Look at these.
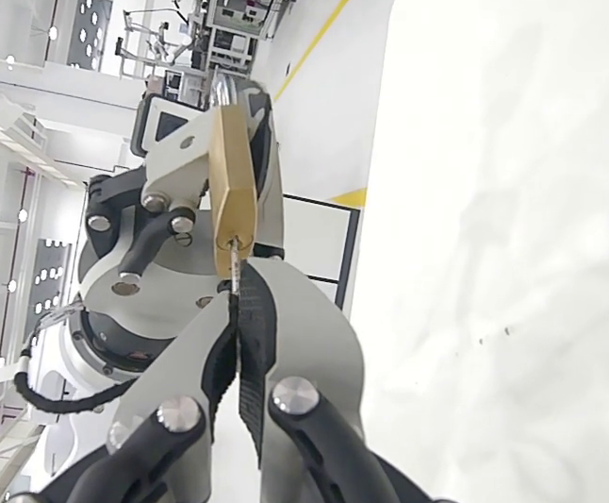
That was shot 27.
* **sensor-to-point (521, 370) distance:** 0.277 m
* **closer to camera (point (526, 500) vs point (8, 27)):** point (526, 500)
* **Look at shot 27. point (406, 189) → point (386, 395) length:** 0.186 m
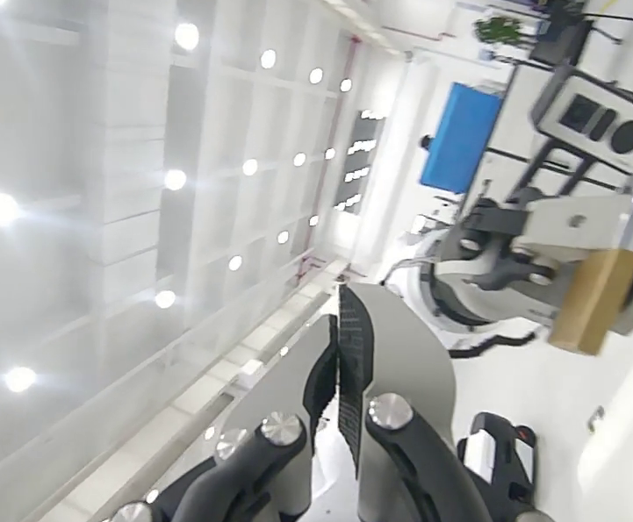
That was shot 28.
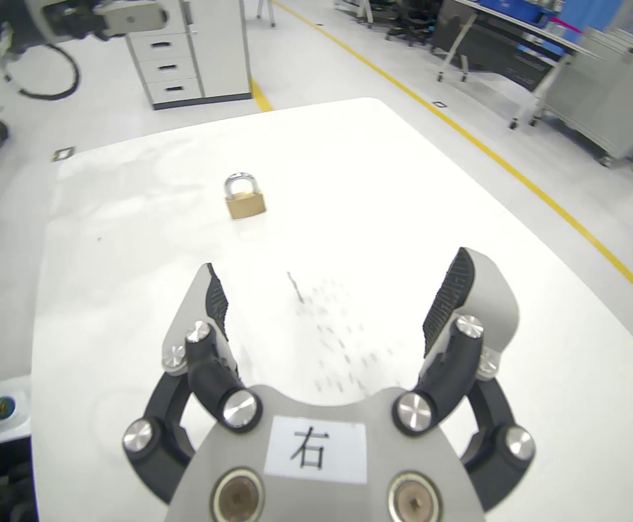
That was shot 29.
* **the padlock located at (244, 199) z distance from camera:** 0.282 m
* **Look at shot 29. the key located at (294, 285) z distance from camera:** 0.253 m
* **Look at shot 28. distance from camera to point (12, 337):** 3.919 m
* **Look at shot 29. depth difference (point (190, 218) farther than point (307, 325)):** 0.068 m
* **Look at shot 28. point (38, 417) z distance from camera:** 4.360 m
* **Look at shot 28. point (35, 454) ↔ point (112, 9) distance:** 4.668 m
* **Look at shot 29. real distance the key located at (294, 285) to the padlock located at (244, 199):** 0.121 m
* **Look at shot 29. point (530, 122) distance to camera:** 2.128 m
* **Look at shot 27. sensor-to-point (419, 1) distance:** 0.467 m
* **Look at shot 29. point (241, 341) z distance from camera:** 0.217 m
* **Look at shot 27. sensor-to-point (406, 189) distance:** 0.434 m
